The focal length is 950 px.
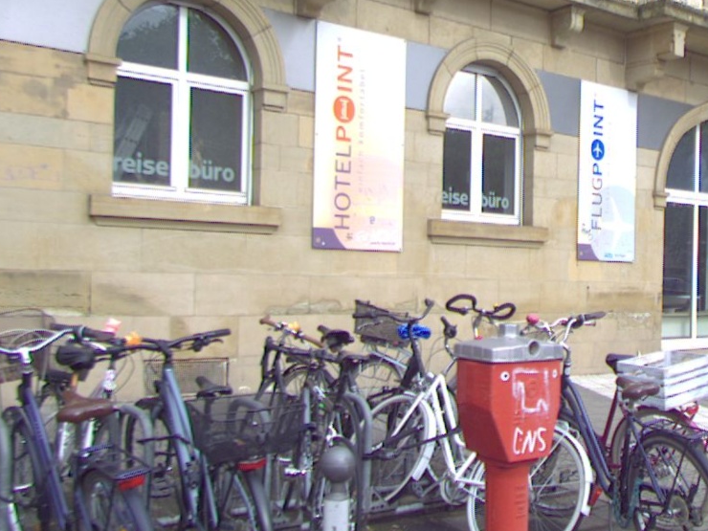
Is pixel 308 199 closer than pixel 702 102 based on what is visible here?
Yes

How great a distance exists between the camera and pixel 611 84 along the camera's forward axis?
474 inches

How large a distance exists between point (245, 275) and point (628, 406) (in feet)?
15.9

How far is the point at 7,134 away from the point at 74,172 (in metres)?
0.59

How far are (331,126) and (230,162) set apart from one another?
49.0 inches

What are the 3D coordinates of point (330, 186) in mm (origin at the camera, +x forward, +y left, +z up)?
(9836, 215, 778)

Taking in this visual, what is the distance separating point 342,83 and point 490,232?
2402 millimetres

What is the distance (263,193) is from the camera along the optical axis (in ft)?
30.9

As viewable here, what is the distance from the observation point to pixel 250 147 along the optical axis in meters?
9.58

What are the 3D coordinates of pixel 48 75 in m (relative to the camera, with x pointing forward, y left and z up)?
(8.35, 2.48, 1.51)

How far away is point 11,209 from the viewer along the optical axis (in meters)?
8.23

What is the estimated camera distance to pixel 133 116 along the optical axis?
1105 cm

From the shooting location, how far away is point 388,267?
10217mm

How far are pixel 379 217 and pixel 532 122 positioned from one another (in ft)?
8.40

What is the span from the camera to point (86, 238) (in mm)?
8551

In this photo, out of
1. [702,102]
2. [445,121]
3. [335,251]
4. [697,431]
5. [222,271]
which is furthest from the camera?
[702,102]

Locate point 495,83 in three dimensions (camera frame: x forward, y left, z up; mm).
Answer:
(11285, -1701, 2092)

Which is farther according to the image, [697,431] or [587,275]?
[587,275]

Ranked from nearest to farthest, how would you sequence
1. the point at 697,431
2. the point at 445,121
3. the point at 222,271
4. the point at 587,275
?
the point at 697,431, the point at 222,271, the point at 445,121, the point at 587,275

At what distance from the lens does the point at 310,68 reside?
9.70 meters

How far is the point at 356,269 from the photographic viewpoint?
10017 millimetres

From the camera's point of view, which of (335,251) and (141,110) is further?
(141,110)

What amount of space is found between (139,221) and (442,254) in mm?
3401
